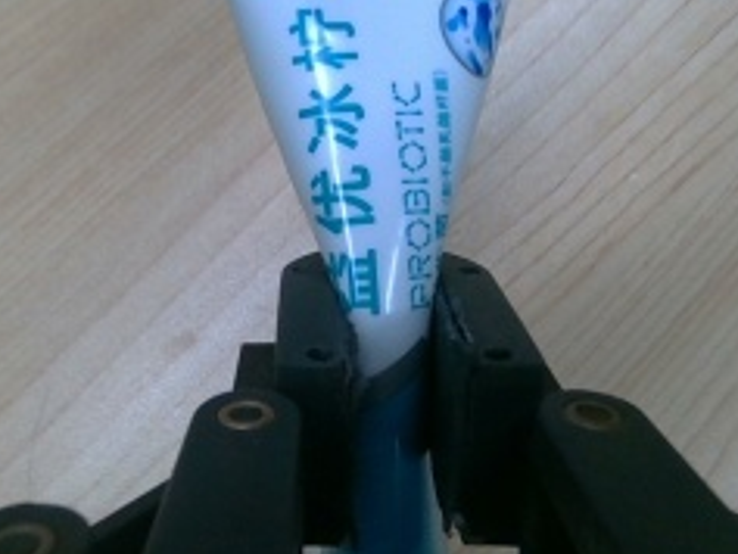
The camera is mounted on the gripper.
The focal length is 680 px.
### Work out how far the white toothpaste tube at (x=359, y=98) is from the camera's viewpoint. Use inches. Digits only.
3.2

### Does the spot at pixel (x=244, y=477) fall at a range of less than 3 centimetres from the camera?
No.

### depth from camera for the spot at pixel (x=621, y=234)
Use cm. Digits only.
16.7

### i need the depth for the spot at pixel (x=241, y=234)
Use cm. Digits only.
16.9

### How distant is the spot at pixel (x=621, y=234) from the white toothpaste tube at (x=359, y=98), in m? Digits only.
0.106

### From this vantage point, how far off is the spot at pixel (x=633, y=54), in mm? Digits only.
170

